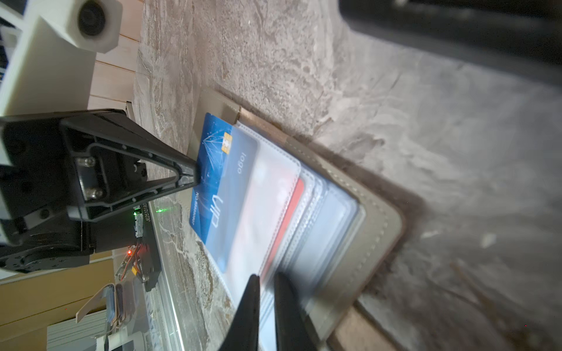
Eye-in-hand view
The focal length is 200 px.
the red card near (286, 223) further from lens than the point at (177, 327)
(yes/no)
No
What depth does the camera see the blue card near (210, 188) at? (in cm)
About 13.4 cm
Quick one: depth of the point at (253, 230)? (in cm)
About 10.2 cm
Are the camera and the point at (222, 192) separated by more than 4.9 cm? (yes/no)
Yes
